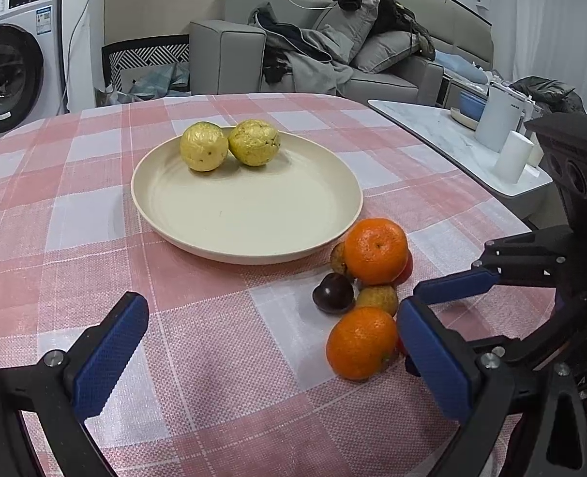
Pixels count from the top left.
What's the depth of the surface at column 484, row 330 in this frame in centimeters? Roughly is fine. Roughly 21 centimetres.
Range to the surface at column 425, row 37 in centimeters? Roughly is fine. 155 centimetres from the camera.
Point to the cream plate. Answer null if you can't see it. column 164, row 216
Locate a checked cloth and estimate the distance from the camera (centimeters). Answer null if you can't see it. column 38, row 216, 23 centimetres
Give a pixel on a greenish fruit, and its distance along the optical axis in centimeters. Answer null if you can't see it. column 378, row 299, 20 centimetres
